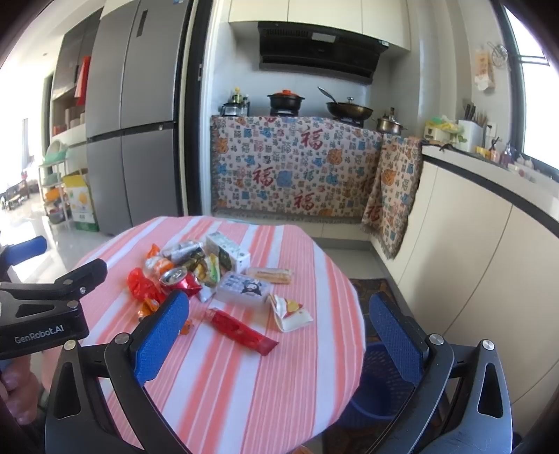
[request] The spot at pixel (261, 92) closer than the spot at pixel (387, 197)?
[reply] no
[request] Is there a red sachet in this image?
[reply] yes
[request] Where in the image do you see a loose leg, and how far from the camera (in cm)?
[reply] I can't answer that: there isn't a loose leg in the photo.
